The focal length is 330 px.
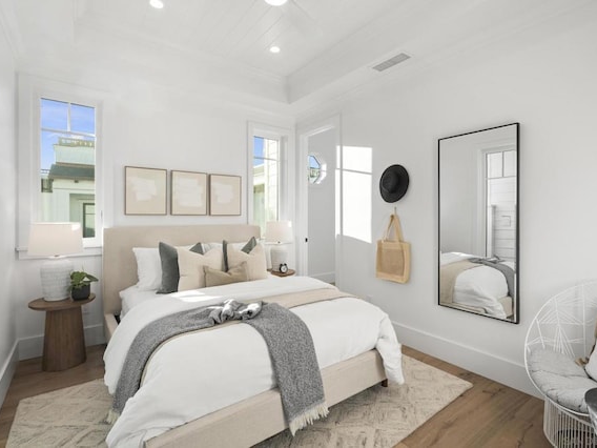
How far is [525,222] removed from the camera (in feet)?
7.85

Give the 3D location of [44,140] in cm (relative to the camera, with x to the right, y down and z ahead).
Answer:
(-237, -78, 313)

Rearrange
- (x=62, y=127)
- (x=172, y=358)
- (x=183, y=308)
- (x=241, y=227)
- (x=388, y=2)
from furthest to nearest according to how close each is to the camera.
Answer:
1. (x=241, y=227)
2. (x=62, y=127)
3. (x=388, y=2)
4. (x=183, y=308)
5. (x=172, y=358)

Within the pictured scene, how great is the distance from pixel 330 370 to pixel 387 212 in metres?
1.93

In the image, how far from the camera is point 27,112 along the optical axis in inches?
118

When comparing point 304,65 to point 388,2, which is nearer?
point 388,2

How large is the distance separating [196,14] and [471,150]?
101 inches

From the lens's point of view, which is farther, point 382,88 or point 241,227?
point 241,227

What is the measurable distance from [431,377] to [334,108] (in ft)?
10.0

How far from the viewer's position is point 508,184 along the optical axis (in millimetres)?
2464

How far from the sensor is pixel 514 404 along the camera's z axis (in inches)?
88.2

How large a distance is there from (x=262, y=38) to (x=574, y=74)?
2.51m

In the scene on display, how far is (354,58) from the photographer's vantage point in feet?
10.3

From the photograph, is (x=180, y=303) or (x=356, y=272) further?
(x=356, y=272)

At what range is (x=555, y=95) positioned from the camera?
2231 millimetres

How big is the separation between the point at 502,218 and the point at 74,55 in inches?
152

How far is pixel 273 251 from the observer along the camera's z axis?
4223 millimetres

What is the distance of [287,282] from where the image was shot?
111 inches

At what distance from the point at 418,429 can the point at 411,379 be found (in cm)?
61

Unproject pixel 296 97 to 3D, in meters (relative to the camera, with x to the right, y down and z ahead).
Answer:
(-0.02, -1.51, 3.93)

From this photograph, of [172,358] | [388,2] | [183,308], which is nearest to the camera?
[172,358]

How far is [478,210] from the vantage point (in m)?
2.65

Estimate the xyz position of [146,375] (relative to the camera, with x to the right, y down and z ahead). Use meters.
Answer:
(-0.73, 0.73, 1.60)
